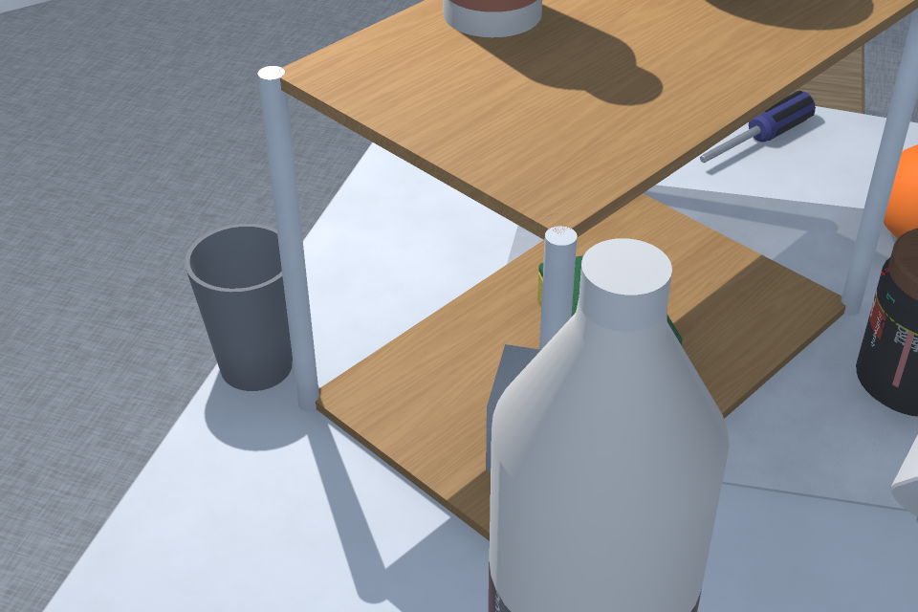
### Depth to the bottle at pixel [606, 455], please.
0.437 m

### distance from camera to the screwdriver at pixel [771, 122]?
1.022 m

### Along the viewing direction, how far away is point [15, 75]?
2.935 m

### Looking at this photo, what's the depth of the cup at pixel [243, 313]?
0.768 m

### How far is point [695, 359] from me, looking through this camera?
0.830 m

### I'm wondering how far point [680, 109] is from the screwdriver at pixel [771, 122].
0.424 m

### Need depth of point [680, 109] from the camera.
0.625 m

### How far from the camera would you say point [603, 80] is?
0.646 m

